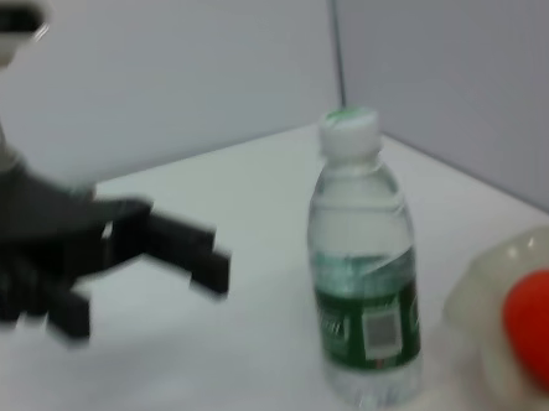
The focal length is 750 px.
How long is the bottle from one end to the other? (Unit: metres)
0.178 meters
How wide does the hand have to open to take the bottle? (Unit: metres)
0.058 meters
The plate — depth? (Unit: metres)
0.456 meters
